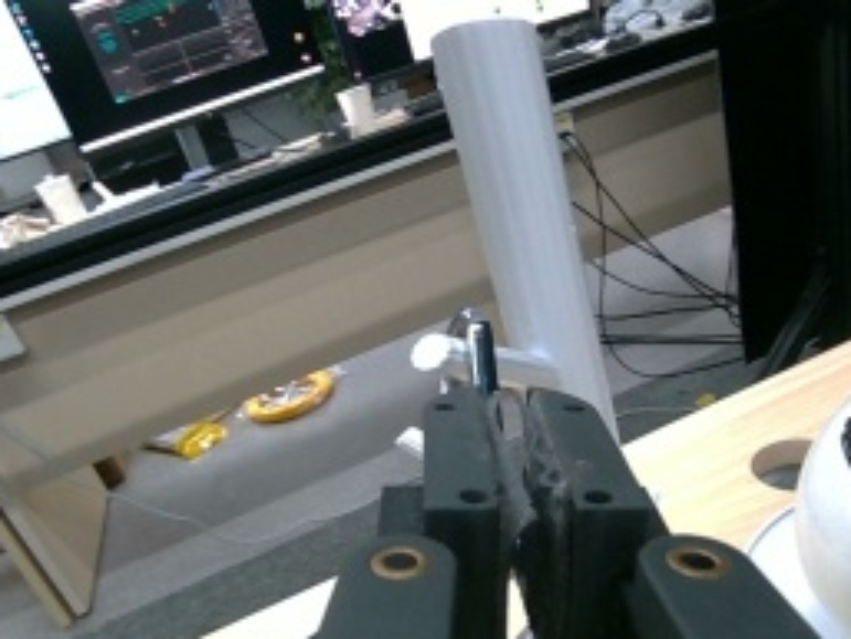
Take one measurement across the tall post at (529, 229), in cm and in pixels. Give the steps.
Physical span: about 2.1 cm
Opposite edges: (480, 241), (574, 220)
Apparent span = sqrt((574 - 480)^2 + (241 - 220)^2) = 96 px
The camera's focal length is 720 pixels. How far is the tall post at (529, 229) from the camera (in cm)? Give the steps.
Depth = focal length * physical span / apparent span = 720 * 2.1 / 96 = 15.8 cm
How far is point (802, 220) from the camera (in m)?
1.265
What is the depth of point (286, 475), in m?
1.729
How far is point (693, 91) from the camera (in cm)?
142.8
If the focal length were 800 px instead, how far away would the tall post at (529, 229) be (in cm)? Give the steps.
Depth = focal length * physical span / apparent span = 800 * 2.1 / 96 = 17.5 cm
